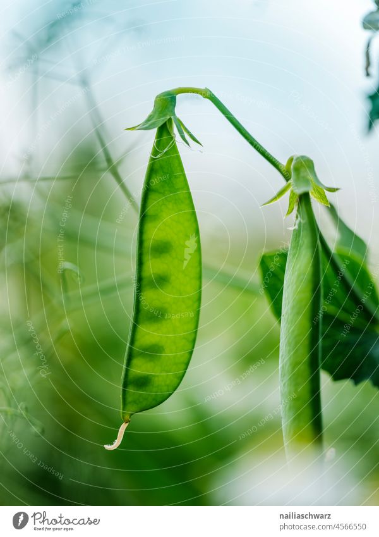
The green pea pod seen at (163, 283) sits 17.3 centimeters from the camera.
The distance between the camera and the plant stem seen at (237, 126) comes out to 17.3 centimeters.
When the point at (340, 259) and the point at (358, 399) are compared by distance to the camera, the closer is the point at (340, 259).
